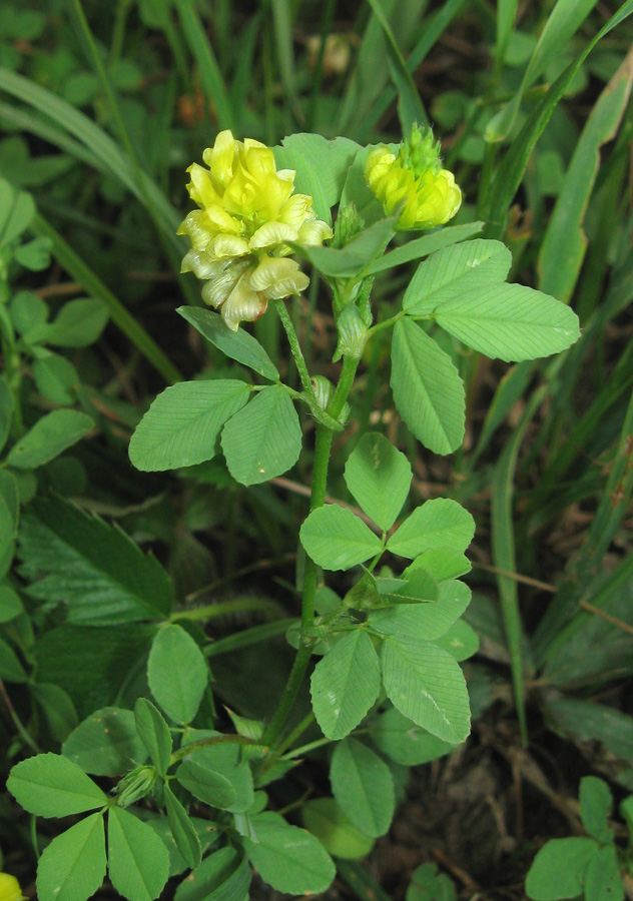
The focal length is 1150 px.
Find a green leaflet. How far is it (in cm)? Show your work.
Pixel: (90, 568)
Endpoints: (22, 524), (166, 614)
Apparent size = sqrt((166 - 22)^2 + (614 - 524)^2) = 170 px
Actual size ≈ 2.4 cm
Distance = focal length * actual size / apparent size = 1150 * 2.4 / 170 = 16.2 cm
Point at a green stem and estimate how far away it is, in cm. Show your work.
Pixel: (311, 567)
Endpoints: (269, 744), (345, 356)
Apparent size = sqrt((345 - 269)^2 + (744 - 356)^2) = 395 px
Actual size ≈ 4.4 cm
Distance = focal length * actual size / apparent size = 1150 * 4.4 / 395 = 12.8 cm
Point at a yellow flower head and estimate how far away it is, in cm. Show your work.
Pixel: (246, 229)
Endpoints: (228, 131), (252, 319)
Apparent size = sqrt((252 - 228)^2 + (319 - 131)^2) = 190 px
Actual size ≈ 1.8 cm
Distance = focal length * actual size / apparent size = 1150 * 1.8 / 190 = 10.9 cm
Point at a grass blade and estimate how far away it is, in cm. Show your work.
Pixel: (509, 560)
Endpoints: (524, 746), (533, 394)
Apparent size = sqrt((533 - 524)^2 + (746 - 394)^2) = 352 px
Actual size ≈ 5.3 cm
Distance = focal length * actual size / apparent size = 1150 * 5.3 / 352 = 17.3 cm
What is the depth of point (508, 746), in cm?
17.5
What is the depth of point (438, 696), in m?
0.121
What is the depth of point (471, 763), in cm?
17.7
